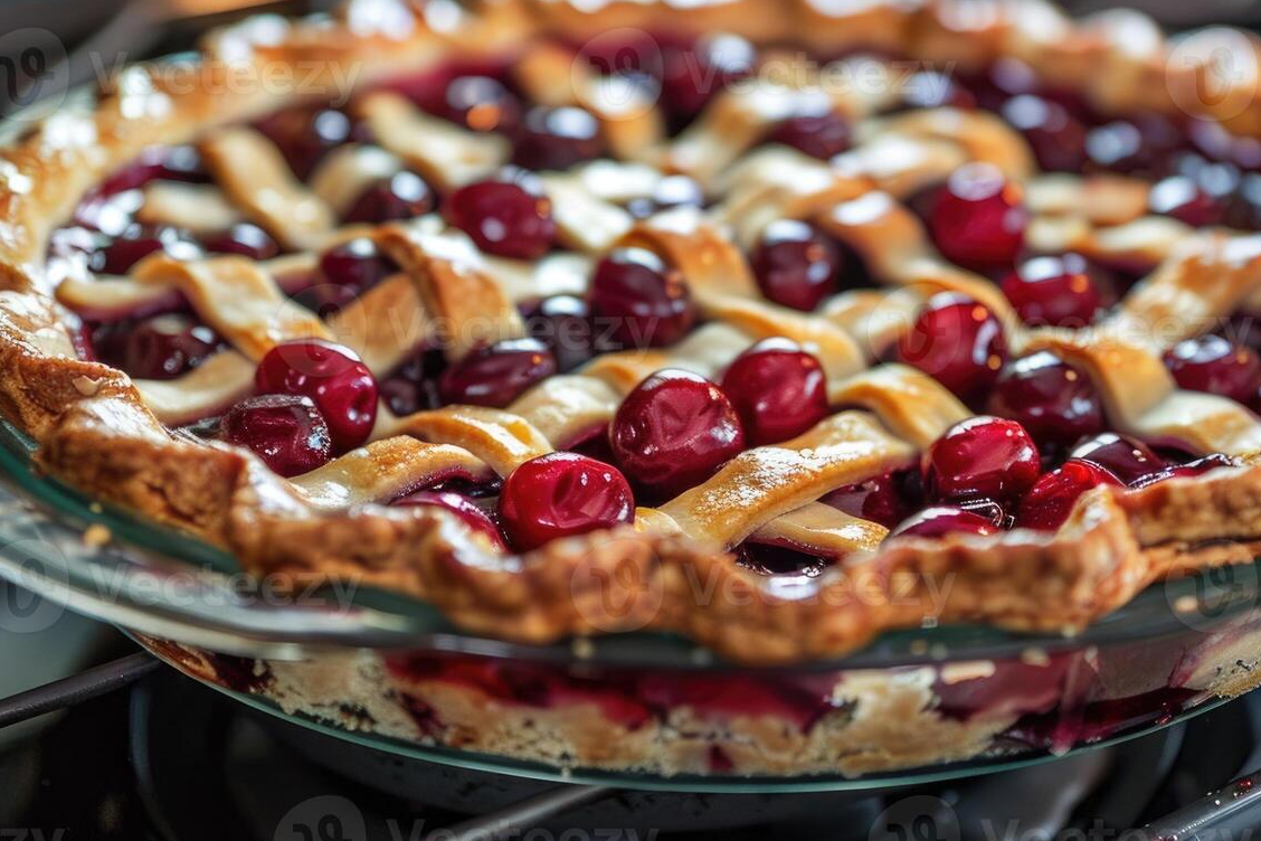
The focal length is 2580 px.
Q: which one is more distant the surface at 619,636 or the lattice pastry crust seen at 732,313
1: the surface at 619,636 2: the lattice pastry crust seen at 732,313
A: 2: the lattice pastry crust seen at 732,313
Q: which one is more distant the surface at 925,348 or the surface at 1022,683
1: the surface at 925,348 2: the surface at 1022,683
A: 1: the surface at 925,348
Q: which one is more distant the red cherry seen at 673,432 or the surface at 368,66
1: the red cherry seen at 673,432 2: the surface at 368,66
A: 2: the surface at 368,66
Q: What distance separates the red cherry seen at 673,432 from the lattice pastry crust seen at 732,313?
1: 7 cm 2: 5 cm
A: 2: 5 cm
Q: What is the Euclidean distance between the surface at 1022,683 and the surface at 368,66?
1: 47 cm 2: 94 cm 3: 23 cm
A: 3: 23 cm
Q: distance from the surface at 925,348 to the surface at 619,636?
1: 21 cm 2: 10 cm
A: 2: 10 cm
